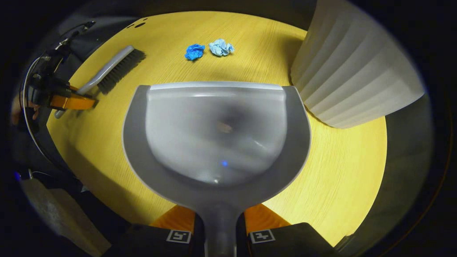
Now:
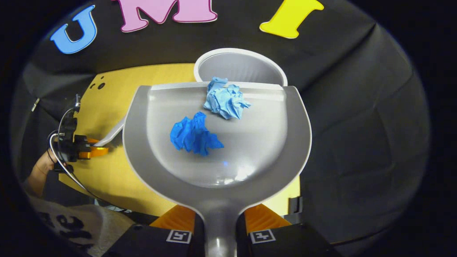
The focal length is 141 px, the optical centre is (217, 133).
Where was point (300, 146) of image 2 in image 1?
moved
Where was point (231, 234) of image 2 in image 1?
on the gripper
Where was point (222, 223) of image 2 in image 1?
on the gripper
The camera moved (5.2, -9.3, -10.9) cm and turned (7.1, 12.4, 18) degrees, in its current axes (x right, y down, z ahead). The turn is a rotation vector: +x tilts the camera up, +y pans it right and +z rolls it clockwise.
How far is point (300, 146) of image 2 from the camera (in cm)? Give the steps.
Match in image 1: it moved, so can't triangulate
Depth ≈ 14.3 cm
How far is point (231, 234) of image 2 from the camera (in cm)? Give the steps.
Match in image 1: it moves with the camera, so can't triangulate
Depth ≈ 8.2 cm
